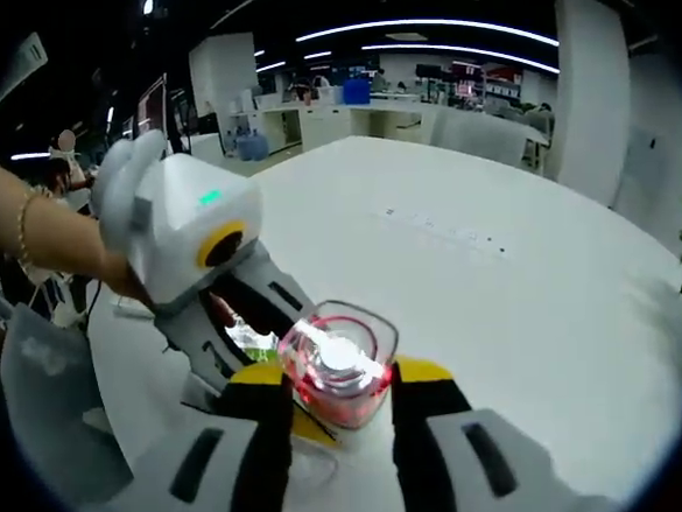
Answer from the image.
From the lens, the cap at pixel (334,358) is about 0.08 m away.
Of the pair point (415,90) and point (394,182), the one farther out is point (415,90).
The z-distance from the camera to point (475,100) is 3.40 m.
